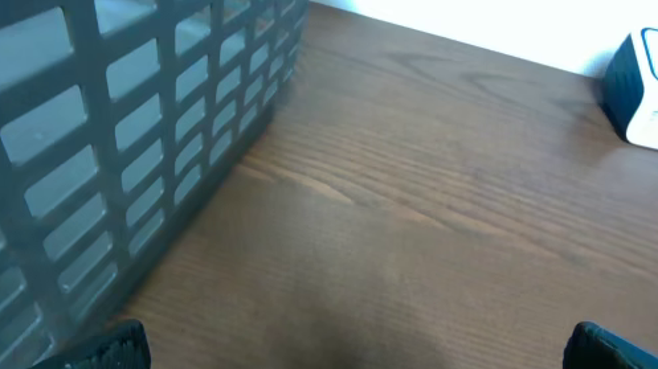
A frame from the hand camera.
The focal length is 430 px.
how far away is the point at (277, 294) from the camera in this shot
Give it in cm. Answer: 25
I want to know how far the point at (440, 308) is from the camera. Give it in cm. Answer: 26
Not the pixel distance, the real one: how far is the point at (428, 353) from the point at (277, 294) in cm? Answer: 9
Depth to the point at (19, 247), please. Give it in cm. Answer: 13
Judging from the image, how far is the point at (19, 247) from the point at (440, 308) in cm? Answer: 21
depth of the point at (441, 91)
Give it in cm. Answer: 45
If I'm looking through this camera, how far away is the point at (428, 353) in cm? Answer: 24
